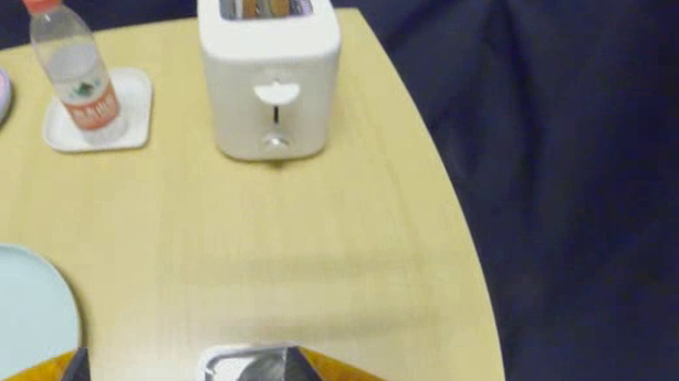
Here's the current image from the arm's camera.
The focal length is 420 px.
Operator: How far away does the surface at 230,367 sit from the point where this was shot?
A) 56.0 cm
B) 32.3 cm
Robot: B
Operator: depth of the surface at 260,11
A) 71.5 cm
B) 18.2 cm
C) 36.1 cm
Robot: C
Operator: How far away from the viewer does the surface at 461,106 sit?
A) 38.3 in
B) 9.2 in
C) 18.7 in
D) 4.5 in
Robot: A
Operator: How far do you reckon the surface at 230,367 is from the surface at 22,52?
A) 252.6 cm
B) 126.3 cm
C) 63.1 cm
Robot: C
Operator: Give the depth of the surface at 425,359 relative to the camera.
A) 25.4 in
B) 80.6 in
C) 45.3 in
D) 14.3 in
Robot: D
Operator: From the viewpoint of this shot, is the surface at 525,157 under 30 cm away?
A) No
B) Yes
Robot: A
